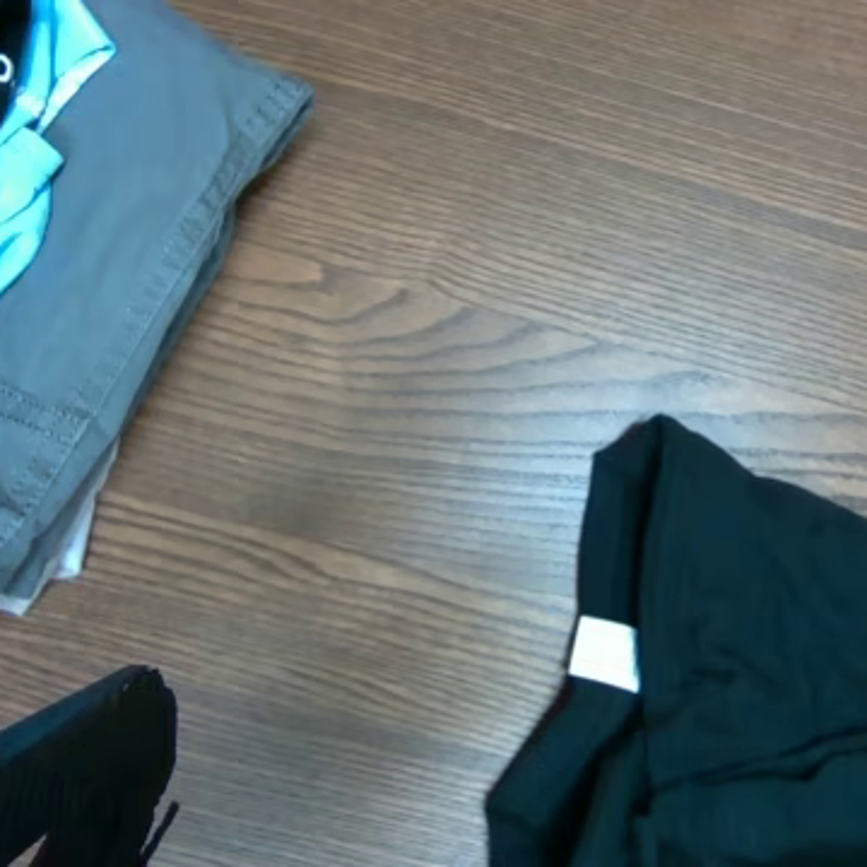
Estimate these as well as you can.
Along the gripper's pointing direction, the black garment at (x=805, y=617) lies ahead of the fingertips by 214 mm.
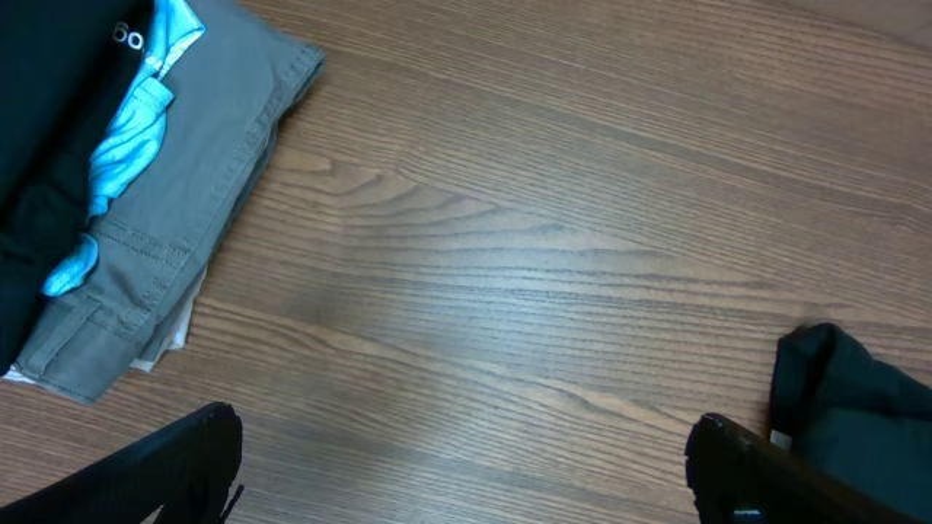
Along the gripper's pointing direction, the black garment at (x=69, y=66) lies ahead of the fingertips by 183 mm.
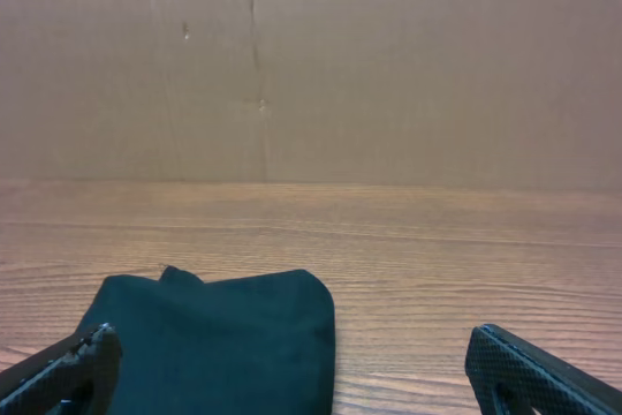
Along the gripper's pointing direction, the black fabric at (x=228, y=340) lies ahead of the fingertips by 124 mm.
